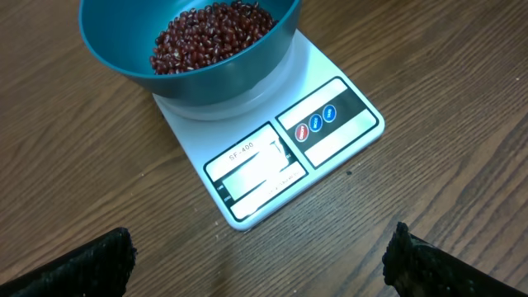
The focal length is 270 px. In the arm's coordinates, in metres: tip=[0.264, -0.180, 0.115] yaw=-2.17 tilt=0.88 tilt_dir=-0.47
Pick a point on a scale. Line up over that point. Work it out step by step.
Scale: at (266, 140)
Where the gripper would land: (287, 256)
Offset right in the image ~ -0.013 m
Offset up in the image ~ 0.089 m
Image right, in the arm's axes = (cos(yaw), sin(yaw)) = (cos(-2.17), sin(-2.17)) = (-0.564, -0.826)
Image up, in the arm's axes = (-sin(yaw), cos(yaw)) = (0.826, -0.564)
Move = offset right * image right + offset up * image up = -0.013 * (-0.564, -0.826) + 0.089 * (0.826, -0.564) = (0.081, -0.039) m
Target = tip + move = (0.264, -0.180) + (0.081, -0.039) = (0.345, -0.219) m
Distance to move = sqrt(0.081**2 + (-0.039)**2) = 0.090 m
Lined up before moving (within 0.02 m)? 0.090 >= 0.02, so no
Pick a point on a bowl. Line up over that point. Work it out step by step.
Bowl: at (121, 25)
Where the gripper would land: (287, 256)
Offset right in the image ~ -0.130 m
Offset up in the image ~ 0.179 m
Image right, in the arm's axes = (cos(yaw), sin(yaw)) = (cos(-2.17), sin(-2.17)) = (-0.564, -0.826)
Image up, in the arm's axes = (-sin(yaw), cos(yaw)) = (0.826, -0.564)
Move = offset right * image right + offset up * image up = -0.130 * (-0.564, -0.826) + 0.179 * (0.826, -0.564) = (0.221, 0.006) m
Target = tip + move = (0.264, -0.180) + (0.221, 0.006) = (0.485, -0.174) m
Distance to move = sqrt(0.221**2 + 0.006**2) = 0.221 m
Lined up before moving (within 0.02 m)? 0.221 >= 0.02, so no
